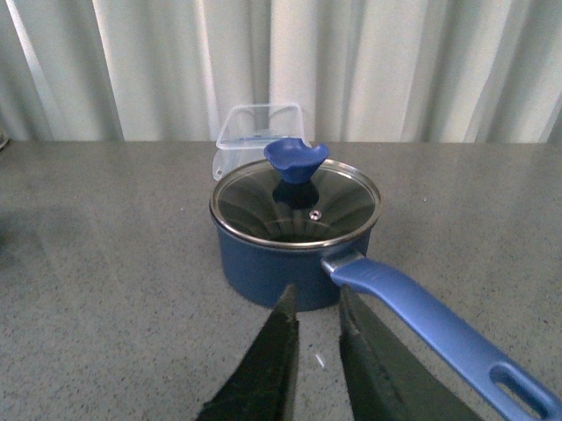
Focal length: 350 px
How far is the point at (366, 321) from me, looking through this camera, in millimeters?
About 82 mm.

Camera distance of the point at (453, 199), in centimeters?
About 52.0 cm.

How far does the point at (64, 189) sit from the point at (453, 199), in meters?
About 0.603 m.

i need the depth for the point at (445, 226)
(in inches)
About 18.1 in.

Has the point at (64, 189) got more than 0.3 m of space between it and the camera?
Yes.

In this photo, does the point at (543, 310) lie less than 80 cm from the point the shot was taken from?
Yes.

